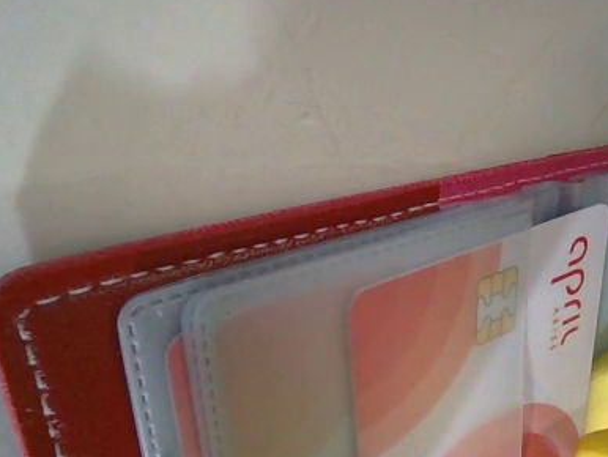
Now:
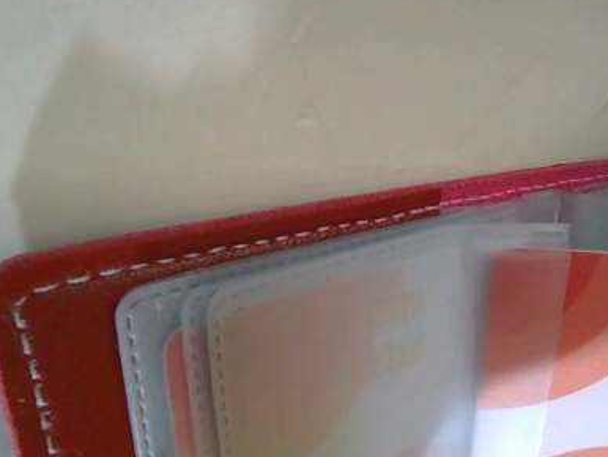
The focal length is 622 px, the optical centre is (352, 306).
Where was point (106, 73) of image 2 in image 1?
[113, 73]
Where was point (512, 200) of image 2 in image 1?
[511, 193]
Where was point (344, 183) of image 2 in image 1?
[347, 181]
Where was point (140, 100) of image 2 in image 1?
[147, 99]
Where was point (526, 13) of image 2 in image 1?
[526, 13]
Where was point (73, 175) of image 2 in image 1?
[81, 173]
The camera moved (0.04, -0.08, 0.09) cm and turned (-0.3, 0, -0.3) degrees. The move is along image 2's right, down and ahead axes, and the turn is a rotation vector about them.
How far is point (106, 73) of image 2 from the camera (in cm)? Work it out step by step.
In image 1: (113, 73)
Lens distortion: small
With the camera's turn undone = (113, 73) rotated by (0.3, 0, 0.3) degrees = (114, 68)
Shift in x = 114 - 106 = 8 px, too small to triangulate
Depth by eye ≈ 6.1 cm
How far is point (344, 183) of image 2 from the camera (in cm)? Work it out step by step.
In image 1: (347, 181)
Lens distortion: small
With the camera's turn undone = (347, 181) rotated by (0.3, 0, 0.3) degrees = (348, 178)
Shift in y = 178 - 183 = -5 px, too small to triangulate
Depth by eye ≈ 8.1 cm
